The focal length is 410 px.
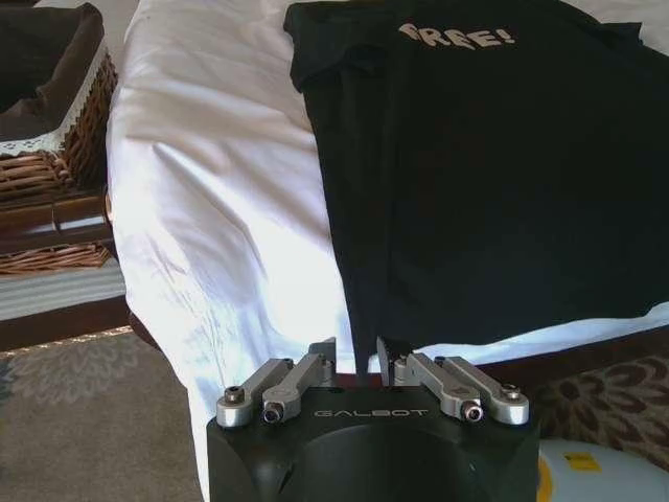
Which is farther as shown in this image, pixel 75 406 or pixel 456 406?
pixel 75 406

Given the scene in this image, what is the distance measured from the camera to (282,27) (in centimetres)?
62.8

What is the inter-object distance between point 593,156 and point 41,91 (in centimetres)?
54.2

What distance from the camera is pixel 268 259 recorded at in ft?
1.05

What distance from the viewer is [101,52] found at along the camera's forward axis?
21.35 inches

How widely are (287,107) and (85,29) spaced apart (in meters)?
0.30

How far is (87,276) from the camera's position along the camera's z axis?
53.0cm

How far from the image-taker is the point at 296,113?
434 mm

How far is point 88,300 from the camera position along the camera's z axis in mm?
549

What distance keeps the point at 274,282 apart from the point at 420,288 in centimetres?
11.8

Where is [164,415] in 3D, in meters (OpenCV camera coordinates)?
(-0.354, 0.328, 0.843)

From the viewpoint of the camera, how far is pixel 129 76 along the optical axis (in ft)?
1.44

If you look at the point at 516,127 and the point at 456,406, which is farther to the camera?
the point at 516,127

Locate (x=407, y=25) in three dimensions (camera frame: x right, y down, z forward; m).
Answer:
(0.099, -0.324, 0.575)

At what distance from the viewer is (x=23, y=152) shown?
1.288 feet

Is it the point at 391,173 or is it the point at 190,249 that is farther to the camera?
the point at 391,173

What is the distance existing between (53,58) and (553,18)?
721mm

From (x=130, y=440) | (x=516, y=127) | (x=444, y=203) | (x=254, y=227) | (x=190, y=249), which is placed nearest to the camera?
(x=190, y=249)

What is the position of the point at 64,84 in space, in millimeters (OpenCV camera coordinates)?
(-280, -177, 420)

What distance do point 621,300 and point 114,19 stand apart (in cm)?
139.0

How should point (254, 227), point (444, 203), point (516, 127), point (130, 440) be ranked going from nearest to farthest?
point (254, 227) → point (444, 203) → point (516, 127) → point (130, 440)

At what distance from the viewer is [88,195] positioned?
0.39m

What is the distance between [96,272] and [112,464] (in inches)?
18.54
